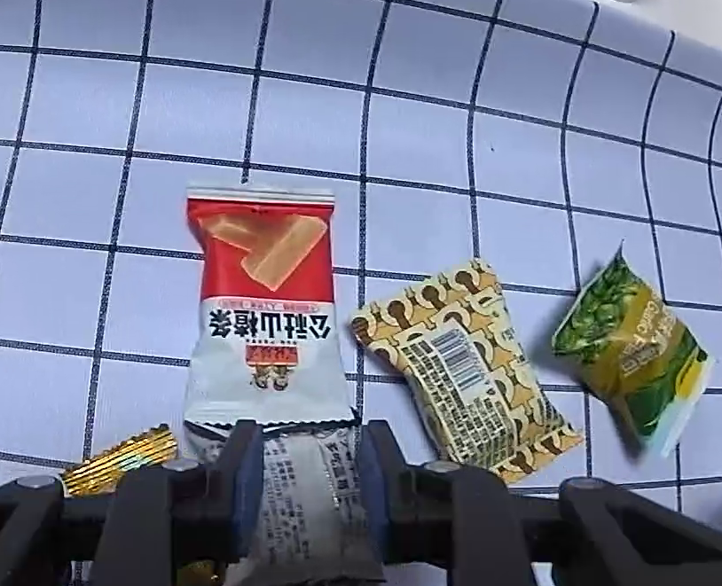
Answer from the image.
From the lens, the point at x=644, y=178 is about 10.5 in away.
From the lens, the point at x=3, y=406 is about 7.2 in away.
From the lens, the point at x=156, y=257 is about 8.2 in away.
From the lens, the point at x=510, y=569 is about 2.8 in away.
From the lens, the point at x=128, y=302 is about 8.0 in away.
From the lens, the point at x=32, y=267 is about 7.8 in away.
